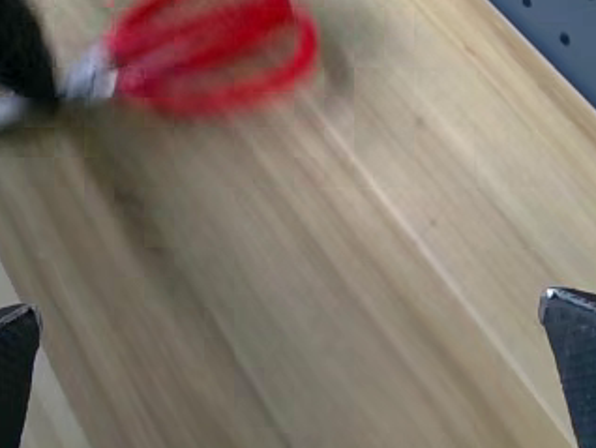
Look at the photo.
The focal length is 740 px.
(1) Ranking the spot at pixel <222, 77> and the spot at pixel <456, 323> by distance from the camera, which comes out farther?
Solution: The spot at pixel <222, 77>
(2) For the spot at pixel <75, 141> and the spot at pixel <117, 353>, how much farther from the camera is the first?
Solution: 1.7 inches
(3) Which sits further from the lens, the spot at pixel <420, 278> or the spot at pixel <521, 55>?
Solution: The spot at pixel <521, 55>
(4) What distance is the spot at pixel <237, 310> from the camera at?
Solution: 10.2 inches
